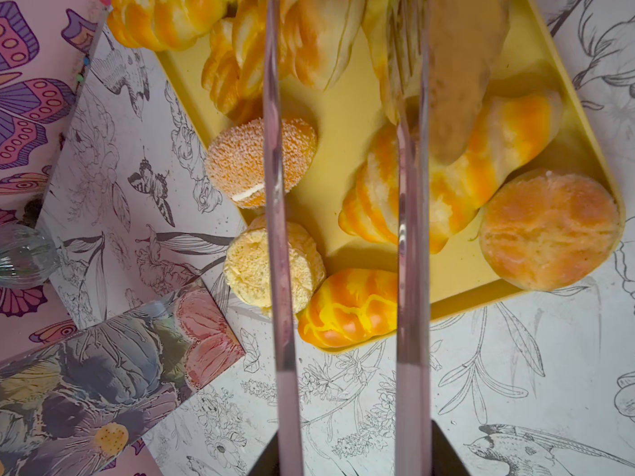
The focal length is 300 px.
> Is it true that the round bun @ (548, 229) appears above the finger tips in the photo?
yes
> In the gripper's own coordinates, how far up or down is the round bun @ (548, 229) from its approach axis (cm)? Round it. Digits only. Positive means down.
-3
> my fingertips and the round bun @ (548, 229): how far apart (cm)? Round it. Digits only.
14
